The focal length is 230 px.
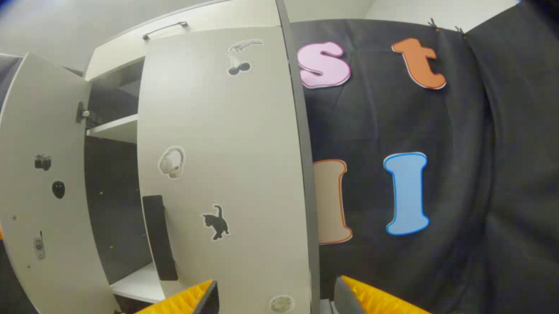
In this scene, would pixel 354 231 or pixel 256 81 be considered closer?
pixel 256 81

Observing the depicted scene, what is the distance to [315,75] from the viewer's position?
808 mm

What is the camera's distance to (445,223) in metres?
0.636

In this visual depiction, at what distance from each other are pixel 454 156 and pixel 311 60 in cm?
66.5

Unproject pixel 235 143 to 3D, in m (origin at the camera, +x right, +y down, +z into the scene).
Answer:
(-0.070, -0.026, 0.364)

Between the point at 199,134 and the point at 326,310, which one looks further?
the point at 326,310

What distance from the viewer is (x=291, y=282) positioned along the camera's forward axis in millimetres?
332

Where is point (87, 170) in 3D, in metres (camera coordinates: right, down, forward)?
(-0.477, 0.016, 0.423)

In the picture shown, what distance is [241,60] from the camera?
38.3 centimetres

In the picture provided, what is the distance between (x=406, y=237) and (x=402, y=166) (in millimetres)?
284

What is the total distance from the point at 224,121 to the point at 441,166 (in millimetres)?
728

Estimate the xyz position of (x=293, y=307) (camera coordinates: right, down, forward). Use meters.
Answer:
(0.028, 0.302, 0.325)

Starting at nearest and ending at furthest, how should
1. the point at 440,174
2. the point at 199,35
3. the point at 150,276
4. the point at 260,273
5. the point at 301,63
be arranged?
1. the point at 260,273
2. the point at 199,35
3. the point at 150,276
4. the point at 440,174
5. the point at 301,63

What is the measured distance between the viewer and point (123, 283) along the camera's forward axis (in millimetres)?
415

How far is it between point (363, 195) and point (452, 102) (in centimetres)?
55.2

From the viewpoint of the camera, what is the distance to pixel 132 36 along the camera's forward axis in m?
0.440

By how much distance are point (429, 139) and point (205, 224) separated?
0.761 meters

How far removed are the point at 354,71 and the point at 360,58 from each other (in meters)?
0.079

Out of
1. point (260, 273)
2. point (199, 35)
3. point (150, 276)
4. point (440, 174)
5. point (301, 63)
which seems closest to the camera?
point (260, 273)

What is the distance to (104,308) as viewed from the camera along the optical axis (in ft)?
1.021

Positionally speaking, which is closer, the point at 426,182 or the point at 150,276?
the point at 150,276

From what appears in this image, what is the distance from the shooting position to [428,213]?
2.156 ft

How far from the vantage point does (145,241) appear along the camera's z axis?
2.009ft
